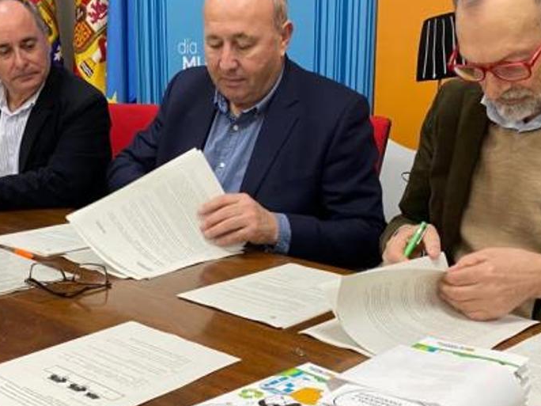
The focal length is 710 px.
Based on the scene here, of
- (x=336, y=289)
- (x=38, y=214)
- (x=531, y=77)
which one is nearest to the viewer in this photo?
(x=336, y=289)

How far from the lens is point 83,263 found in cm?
132

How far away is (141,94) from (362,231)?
5.81 ft

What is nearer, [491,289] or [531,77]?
[491,289]

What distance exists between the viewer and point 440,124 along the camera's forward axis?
4.92ft

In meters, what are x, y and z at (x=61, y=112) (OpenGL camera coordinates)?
(-0.65, 0.28, -2.19)

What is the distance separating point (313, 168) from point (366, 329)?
33.4 inches

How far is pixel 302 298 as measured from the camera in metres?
1.14

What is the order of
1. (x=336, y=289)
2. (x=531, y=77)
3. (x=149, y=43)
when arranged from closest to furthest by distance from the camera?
(x=336, y=289)
(x=531, y=77)
(x=149, y=43)

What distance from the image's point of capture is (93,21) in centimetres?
318

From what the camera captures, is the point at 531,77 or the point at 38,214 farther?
the point at 38,214

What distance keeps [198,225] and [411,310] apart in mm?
542

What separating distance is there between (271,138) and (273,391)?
106 cm

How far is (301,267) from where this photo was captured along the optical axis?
1.35m

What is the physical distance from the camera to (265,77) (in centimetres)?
185

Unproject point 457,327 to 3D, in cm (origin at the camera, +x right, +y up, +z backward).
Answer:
(26, -17, -100)

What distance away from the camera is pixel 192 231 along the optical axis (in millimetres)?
1420

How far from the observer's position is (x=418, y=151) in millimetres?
1585

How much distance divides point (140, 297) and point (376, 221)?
2.46ft

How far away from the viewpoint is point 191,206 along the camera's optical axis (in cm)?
144

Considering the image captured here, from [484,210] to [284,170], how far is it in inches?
20.0

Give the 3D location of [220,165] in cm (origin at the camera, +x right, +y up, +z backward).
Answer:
(-13, 10, -190)

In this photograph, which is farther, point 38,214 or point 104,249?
point 38,214
